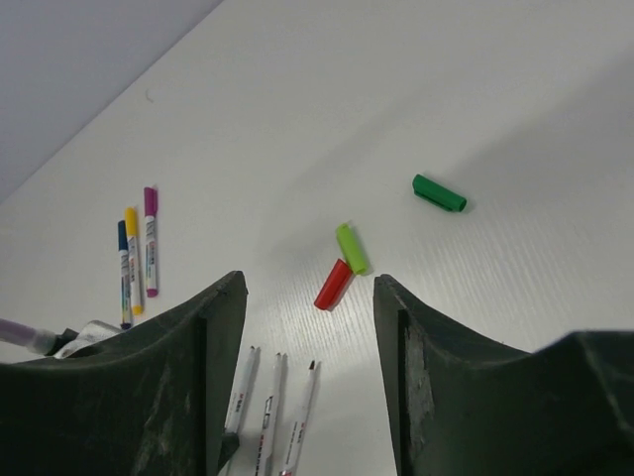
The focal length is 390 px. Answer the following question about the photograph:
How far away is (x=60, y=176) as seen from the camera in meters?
0.64

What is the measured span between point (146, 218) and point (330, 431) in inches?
12.99

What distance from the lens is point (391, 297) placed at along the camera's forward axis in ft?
0.37

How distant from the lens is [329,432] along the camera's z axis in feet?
0.92

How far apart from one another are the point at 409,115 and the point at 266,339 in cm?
22.2

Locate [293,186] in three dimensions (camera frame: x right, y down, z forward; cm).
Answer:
(-2.9, -4.5, 36.3)

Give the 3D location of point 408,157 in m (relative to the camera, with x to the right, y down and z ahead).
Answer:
(0.067, -0.062, 0.308)

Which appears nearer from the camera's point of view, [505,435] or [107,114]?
[505,435]

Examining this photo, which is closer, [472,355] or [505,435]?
[505,435]

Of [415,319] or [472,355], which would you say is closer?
[472,355]

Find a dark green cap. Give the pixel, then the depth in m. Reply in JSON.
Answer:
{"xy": [439, 193], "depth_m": 0.277}

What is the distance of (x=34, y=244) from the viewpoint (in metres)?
0.62

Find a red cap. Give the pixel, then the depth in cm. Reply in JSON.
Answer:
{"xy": [333, 285], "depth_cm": 30.4}

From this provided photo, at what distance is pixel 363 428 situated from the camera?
269 mm

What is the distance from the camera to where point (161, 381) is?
7.7 centimetres

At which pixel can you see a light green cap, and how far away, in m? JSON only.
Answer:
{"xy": [351, 249], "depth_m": 0.304}

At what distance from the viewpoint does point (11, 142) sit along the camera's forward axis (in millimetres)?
627

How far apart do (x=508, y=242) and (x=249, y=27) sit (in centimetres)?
39.6

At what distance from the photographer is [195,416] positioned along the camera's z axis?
9.6 centimetres

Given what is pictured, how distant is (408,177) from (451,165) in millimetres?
33
